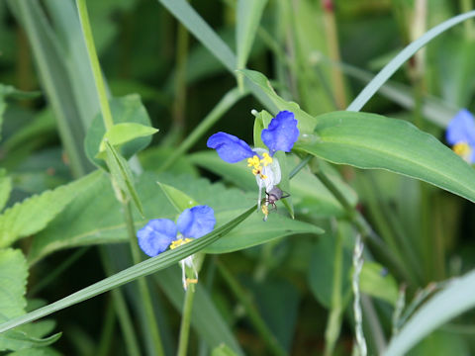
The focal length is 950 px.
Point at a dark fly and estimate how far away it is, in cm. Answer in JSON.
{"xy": [272, 200], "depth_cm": 20.8}
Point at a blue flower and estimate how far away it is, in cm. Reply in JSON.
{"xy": [260, 156], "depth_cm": 21.1}
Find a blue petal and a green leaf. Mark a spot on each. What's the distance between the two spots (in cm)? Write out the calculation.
Blue petal: at (230, 147), depth ≈ 20.6 cm
Green leaf: at (111, 225), depth ≈ 25.4 cm
Gap across the image ≈ 3.8 cm
Depth gap = 25.4 - 20.6 = 4.8 cm
Total distance = √(gap across the image² + depth gap²) = √(3.8² + 4.8²) = 6.1 cm
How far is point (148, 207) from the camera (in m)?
0.253
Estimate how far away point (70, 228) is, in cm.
25.8
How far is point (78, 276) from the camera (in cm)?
35.8
